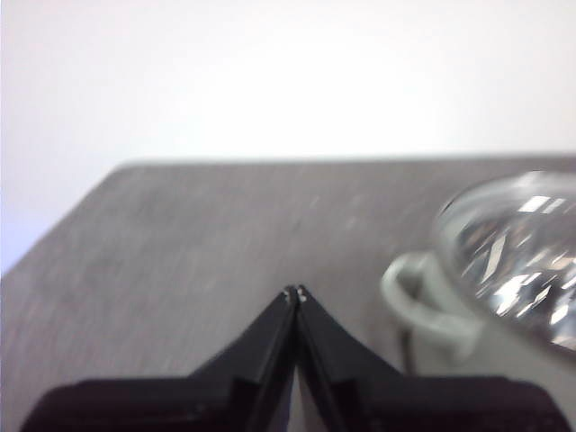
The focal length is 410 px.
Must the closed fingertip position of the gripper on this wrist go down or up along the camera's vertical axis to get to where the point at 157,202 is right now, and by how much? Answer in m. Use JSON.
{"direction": "up", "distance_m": 0.049}

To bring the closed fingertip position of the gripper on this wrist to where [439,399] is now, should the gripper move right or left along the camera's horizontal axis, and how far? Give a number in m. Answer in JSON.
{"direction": "right", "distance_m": 0.019}

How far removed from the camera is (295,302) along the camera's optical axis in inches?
4.54

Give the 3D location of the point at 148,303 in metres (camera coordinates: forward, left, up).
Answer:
(0.427, 0.152, -0.091)

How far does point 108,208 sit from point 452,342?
1.795 ft

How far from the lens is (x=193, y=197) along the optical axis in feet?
2.132

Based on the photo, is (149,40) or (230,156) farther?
(230,156)

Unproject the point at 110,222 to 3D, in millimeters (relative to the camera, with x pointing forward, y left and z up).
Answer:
(583, 262, -9)

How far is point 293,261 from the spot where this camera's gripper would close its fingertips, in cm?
35.7

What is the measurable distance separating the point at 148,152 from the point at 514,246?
66.0cm

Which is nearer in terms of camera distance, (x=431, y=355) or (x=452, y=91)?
(x=431, y=355)

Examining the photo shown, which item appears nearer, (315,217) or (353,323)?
(353,323)

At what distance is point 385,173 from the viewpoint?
0.720m

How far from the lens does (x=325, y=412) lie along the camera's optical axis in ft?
0.259

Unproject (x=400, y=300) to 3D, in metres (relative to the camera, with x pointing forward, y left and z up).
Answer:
(0.242, -0.063, -0.049)

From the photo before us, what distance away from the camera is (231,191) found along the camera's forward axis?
66.8 cm

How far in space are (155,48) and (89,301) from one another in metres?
0.464

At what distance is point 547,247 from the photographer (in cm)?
34.7

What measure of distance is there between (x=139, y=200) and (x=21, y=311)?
10.17 inches

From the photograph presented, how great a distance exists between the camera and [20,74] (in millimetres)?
715

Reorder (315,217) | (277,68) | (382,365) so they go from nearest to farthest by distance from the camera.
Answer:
(382,365), (315,217), (277,68)

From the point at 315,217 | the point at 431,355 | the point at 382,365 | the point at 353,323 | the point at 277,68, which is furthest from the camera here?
the point at 277,68

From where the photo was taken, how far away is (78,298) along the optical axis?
0.438m

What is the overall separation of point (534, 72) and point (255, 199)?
0.547 m

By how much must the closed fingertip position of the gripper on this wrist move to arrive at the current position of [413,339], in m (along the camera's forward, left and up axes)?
(0.180, -0.091, -0.067)

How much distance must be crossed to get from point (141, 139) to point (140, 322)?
0.469m

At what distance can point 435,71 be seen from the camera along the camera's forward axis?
72.8 cm
